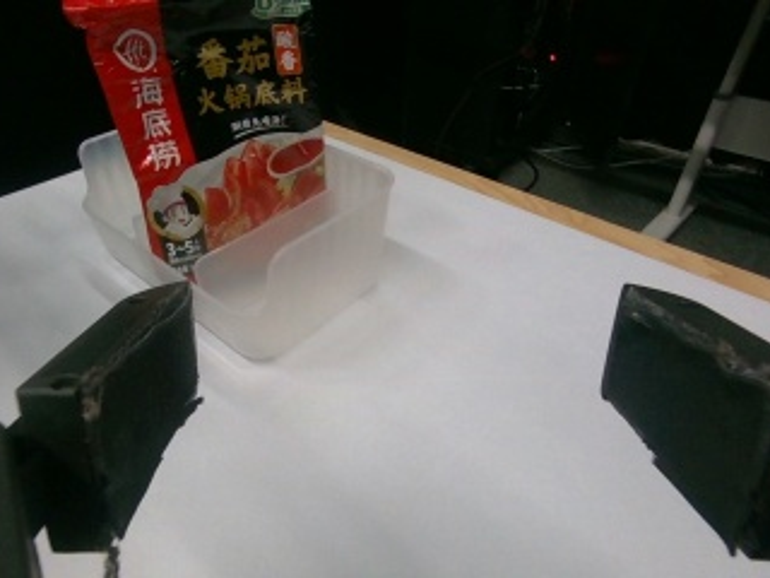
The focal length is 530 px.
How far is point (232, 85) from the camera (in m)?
0.349
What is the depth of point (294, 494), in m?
0.276
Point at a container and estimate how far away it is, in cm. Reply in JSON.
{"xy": [282, 278], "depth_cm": 30.5}
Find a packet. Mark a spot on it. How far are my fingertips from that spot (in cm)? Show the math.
Where the fingertips would meet: at (389, 319), depth ~ 11.2 cm
Packet: at (200, 61), depth ~ 33.3 cm
Ahead = object depth - fingertip depth = 33.3 - 11.2 = 22.1 cm
Right of the fingertips ~ -10.3 cm
Down from the fingertips ~ -15.1 cm
Total distance = sqrt(ahead**2 + right**2 + down**2) = sqrt(22.1**2 + (-10.3)**2 + (-15.1)**2) = 28.7 cm
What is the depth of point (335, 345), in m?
0.361
